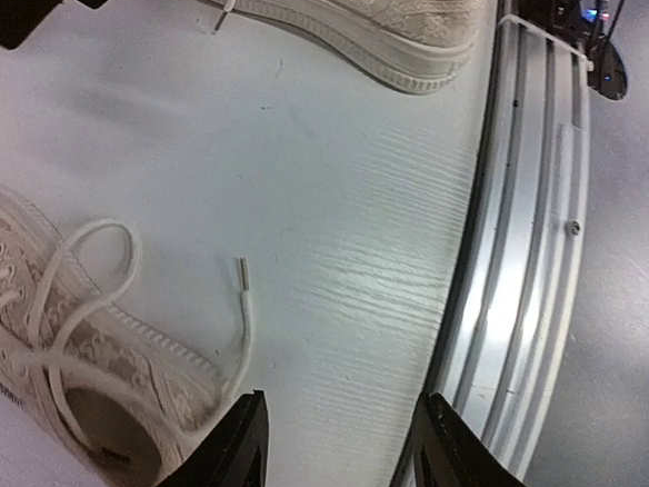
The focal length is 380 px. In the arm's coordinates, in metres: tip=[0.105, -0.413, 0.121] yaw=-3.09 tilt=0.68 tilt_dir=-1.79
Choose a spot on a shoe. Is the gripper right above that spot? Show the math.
Shoe: at (401, 17)
Going straight down, the gripper lands at: (304, 348)
Offset right in the picture ≈ 0.045 m
Offset up in the picture ≈ 0.185 m
Picture right, in the arm's axes = (cos(yaw), sin(yaw)) = (cos(-3.09), sin(-3.09)) = (-0.999, -0.052)
Picture up, in the arm's axes = (-sin(yaw), cos(yaw)) = (0.052, -0.999)
Move = offset right × picture right + offset up × picture up = 0.045 × (-0.999, -0.052) + 0.185 × (0.052, -0.999) = (-0.035, -0.187) m
Goal = tip + move = (0.105, -0.413) + (-0.035, -0.187) = (0.070, -0.600) m
Length of the move = √((-0.035)² + (-0.187)²) = 0.190 m
Lined up (within 0.02 m)? 0.190 ≥ 0.02, so no
